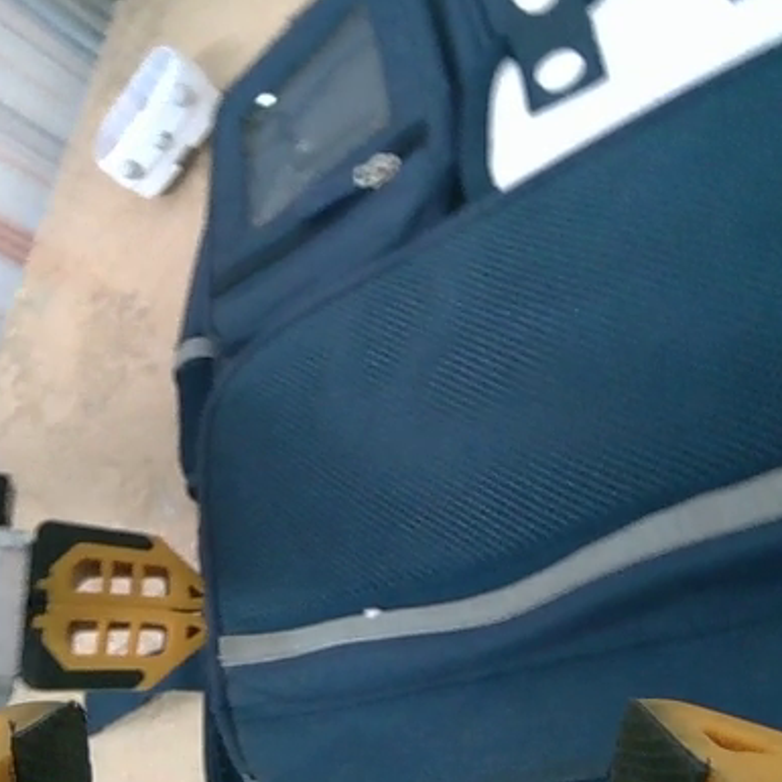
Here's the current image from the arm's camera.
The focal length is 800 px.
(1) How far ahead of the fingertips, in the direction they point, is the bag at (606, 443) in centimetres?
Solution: Roughly 8.9 cm ahead of the tips.
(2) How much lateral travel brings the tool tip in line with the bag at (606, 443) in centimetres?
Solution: About 5.6 cm to the right.
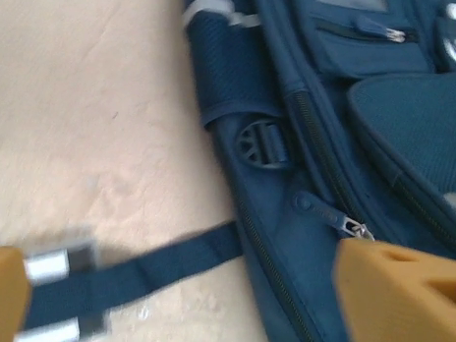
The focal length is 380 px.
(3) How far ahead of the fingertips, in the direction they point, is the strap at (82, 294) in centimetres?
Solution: Roughly 7.6 cm ahead of the tips.
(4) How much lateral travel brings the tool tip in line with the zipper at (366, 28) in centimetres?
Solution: About 14.3 cm to the right.
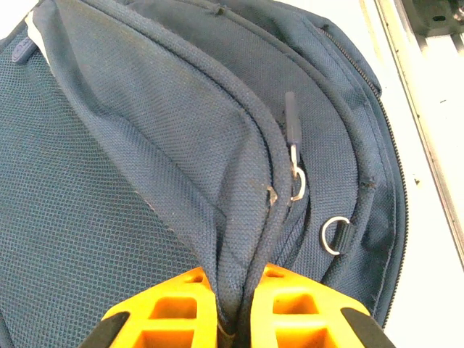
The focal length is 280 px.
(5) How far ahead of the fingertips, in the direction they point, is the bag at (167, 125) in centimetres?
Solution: Roughly 1.2 cm ahead of the tips.
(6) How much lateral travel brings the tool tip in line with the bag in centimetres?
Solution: About 1.9 cm to the left.
